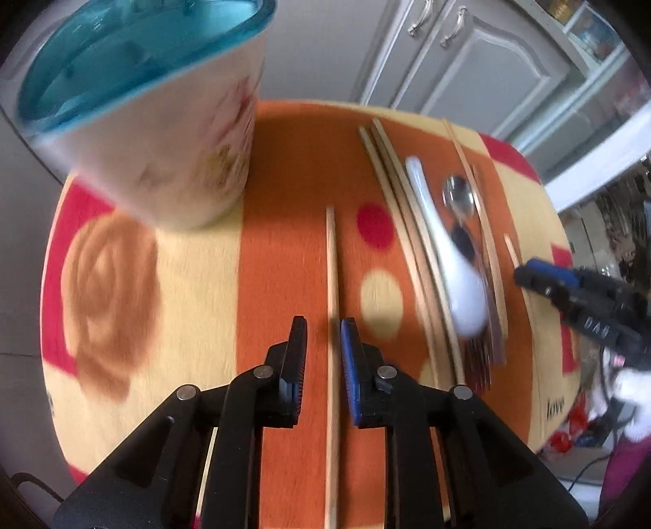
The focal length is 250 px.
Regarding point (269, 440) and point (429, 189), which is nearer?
point (269, 440)

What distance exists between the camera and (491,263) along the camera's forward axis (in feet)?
0.55

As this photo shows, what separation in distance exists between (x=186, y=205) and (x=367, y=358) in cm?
11.3

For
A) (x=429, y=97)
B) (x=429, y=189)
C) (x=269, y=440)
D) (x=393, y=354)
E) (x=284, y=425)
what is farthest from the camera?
(x=429, y=97)

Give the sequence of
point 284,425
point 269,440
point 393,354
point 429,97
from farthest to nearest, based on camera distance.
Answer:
1. point 429,97
2. point 393,354
3. point 269,440
4. point 284,425

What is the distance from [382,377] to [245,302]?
91 mm

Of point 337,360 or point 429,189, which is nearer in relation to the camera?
point 337,360

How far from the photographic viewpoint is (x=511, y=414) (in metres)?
0.15

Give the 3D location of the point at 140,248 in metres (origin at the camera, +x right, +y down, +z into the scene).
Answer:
(-0.121, -0.012, 0.136)

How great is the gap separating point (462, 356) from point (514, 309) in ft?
0.26

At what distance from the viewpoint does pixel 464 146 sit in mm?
224

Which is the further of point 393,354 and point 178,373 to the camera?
point 393,354

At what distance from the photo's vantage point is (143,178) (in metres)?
0.08

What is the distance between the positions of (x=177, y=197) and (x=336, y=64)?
16.87 inches

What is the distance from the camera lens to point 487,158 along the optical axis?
22.8 centimetres

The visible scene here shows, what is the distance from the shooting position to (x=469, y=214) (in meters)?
0.19

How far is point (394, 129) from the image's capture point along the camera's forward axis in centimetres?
20.6

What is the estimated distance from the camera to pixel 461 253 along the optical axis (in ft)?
0.57

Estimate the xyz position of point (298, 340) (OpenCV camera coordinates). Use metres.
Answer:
(-0.010, 0.030, 0.099)

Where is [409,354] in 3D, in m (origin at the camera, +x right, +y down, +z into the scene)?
(0.056, 0.057, 0.149)

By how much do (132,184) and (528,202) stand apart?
37.0 centimetres

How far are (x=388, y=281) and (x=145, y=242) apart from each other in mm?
165

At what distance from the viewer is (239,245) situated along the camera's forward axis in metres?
0.15
